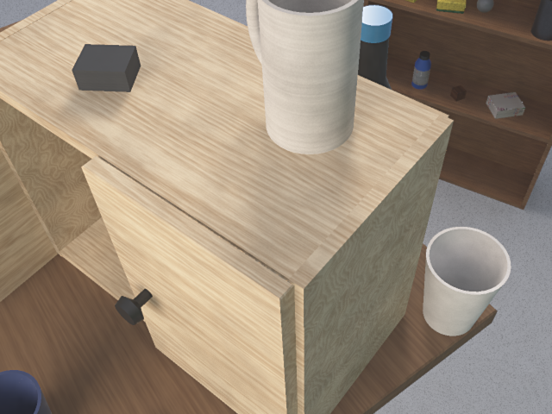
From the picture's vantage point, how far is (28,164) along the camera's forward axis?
62.3cm

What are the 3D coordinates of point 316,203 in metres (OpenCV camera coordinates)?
(0.027, -0.003, 0.400)

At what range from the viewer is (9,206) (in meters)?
0.636

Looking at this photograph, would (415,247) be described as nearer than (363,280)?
No

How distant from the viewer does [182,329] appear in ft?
1.740

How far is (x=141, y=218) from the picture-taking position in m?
0.419

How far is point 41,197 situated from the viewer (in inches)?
25.95

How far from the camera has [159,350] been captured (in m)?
0.642

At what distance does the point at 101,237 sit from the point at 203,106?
1.081 ft

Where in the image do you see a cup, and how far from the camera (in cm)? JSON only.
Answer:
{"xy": [465, 271], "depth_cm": 64.5}

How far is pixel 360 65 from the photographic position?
53.2 centimetres

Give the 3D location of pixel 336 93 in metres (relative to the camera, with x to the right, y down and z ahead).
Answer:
(0.040, -0.074, 0.392)

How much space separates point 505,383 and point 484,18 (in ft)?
3.146

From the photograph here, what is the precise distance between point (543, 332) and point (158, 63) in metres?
1.498

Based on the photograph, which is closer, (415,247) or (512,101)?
(415,247)

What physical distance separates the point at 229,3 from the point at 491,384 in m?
1.996

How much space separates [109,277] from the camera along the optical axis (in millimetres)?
696

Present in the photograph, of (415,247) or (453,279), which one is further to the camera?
(453,279)
